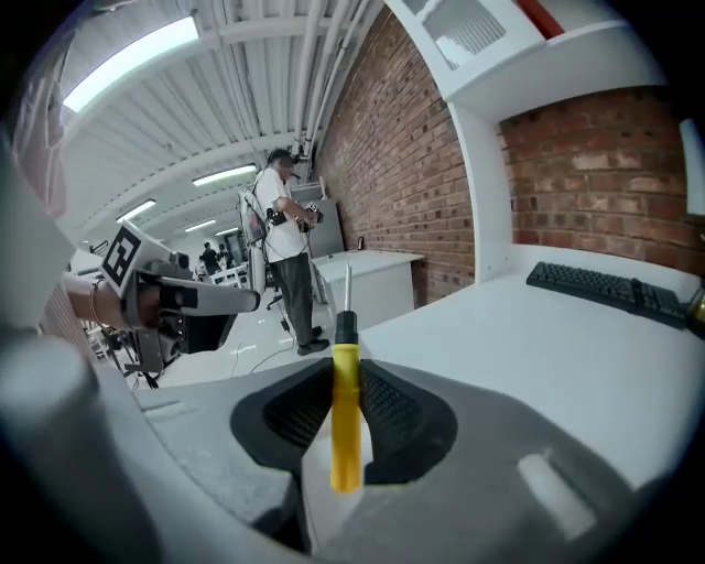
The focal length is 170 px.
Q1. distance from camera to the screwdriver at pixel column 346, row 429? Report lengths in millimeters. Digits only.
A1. 88

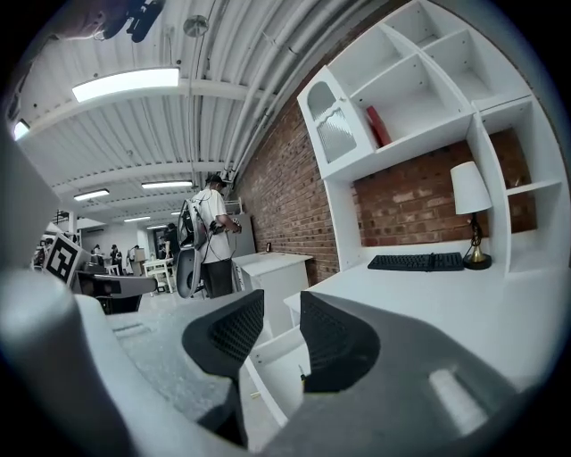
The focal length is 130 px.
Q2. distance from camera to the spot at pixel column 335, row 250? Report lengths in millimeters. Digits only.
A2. 1058

